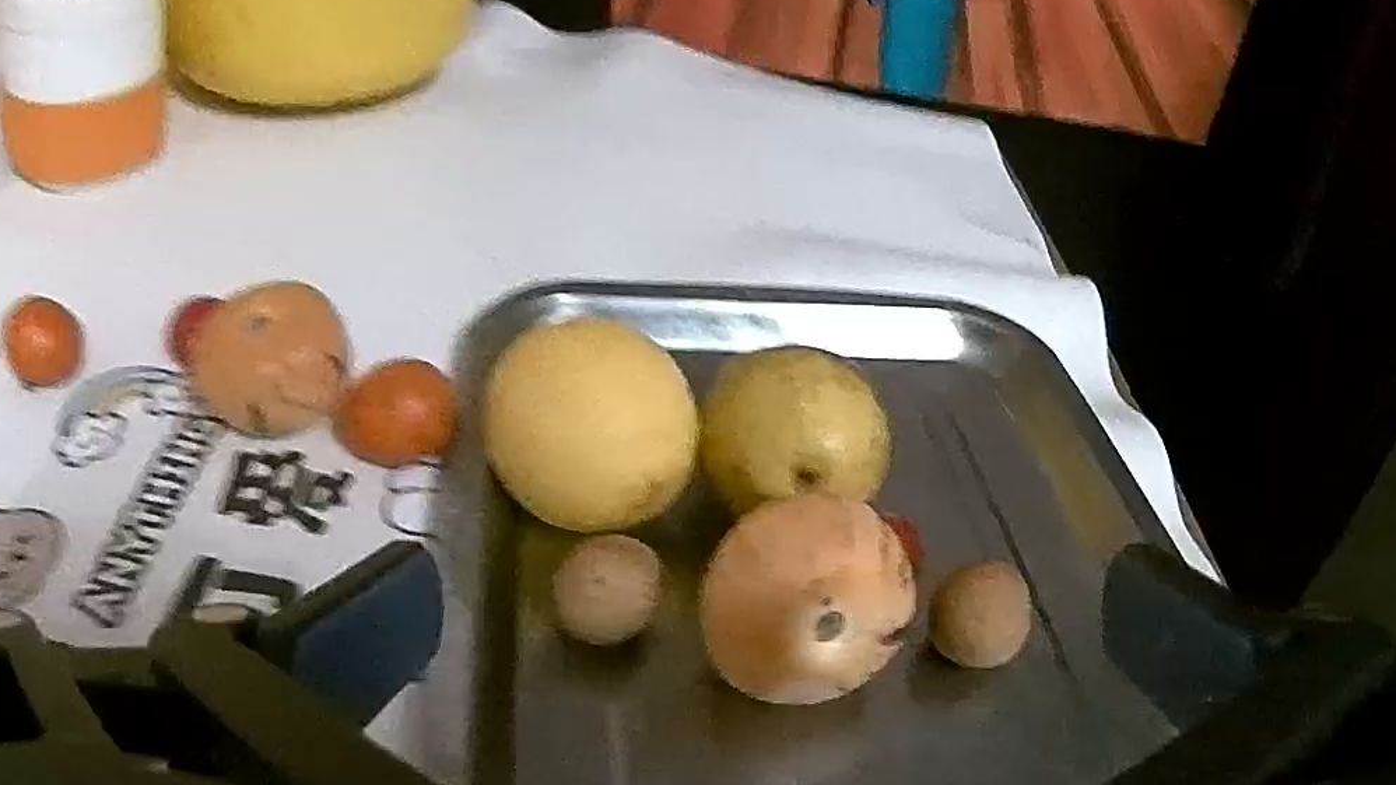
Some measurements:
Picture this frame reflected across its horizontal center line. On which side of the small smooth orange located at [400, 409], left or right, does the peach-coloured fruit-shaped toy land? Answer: Right.
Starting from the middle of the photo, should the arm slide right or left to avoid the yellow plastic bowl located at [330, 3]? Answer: Right.
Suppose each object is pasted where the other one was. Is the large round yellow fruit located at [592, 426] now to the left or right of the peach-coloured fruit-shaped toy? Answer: Right.
